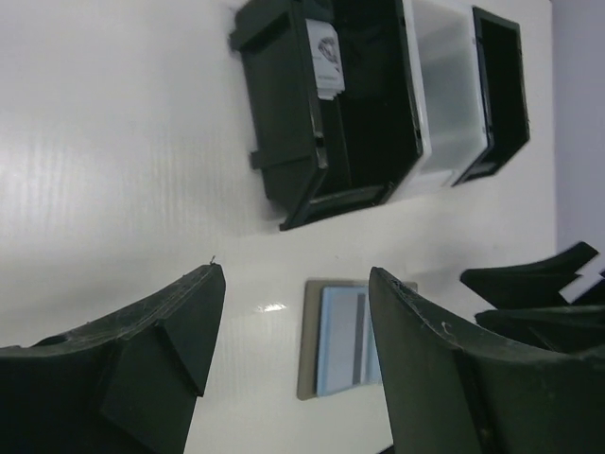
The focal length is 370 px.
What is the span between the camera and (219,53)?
0.918 feet

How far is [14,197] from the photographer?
0.203m

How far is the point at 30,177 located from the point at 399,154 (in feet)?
0.870

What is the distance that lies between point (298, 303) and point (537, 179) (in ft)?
1.974

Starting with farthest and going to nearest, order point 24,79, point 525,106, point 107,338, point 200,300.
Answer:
point 525,106
point 24,79
point 200,300
point 107,338

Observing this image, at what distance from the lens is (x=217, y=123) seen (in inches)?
10.96

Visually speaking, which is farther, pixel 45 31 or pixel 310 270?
pixel 310 270

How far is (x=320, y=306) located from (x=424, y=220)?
0.188 metres

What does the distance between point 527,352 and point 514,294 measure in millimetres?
323

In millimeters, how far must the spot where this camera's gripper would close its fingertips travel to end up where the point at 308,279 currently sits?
181

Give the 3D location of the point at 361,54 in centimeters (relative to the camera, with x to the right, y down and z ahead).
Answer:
(4.9, -15.7, 32.5)

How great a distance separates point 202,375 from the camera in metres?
0.120

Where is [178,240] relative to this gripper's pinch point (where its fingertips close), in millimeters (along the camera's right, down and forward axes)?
(-86, -9, 109)

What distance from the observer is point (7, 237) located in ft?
0.660

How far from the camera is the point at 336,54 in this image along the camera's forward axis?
337mm

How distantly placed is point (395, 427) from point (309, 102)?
0.187 m

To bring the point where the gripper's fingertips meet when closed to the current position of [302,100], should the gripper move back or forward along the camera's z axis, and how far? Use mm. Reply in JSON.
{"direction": "forward", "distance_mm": 85}

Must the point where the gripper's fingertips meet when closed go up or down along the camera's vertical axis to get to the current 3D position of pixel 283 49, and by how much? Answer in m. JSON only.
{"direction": "up", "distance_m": 0.136}

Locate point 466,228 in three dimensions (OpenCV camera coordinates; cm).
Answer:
(22.2, -0.3, 50.7)

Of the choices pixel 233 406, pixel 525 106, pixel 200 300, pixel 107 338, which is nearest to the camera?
pixel 107 338

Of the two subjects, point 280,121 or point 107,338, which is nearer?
point 107,338

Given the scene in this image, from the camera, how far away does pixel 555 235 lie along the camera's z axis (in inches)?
29.76

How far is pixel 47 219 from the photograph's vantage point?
21.2cm

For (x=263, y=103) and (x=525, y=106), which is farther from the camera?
(x=525, y=106)

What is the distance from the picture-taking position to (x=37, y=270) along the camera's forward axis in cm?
20.9

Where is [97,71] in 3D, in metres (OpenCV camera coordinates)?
(-0.131, -0.100, 0.228)

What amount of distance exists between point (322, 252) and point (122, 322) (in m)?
0.261
